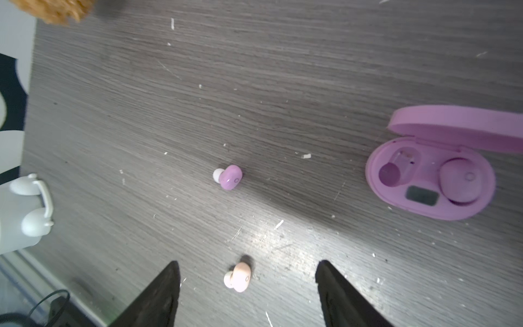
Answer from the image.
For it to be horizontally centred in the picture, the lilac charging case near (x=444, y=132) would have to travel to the left.
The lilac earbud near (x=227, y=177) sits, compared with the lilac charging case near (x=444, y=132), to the left in the photo.
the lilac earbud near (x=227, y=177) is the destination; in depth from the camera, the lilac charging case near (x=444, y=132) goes farther
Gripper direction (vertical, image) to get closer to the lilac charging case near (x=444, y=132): up.
